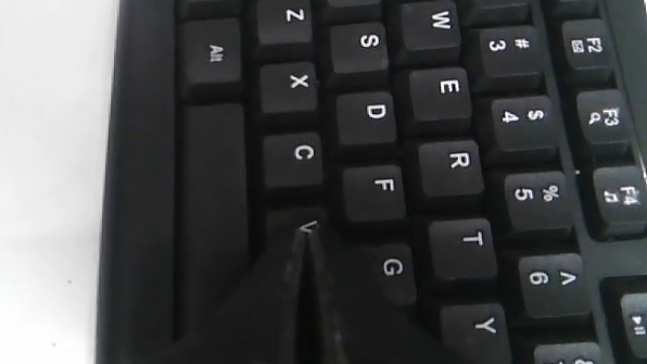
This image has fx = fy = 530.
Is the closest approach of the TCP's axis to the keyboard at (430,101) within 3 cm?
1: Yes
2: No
2
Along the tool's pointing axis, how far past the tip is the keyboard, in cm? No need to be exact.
3 cm.
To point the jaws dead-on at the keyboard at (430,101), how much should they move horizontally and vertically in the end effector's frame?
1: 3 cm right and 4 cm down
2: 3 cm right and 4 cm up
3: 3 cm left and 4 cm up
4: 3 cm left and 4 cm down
2
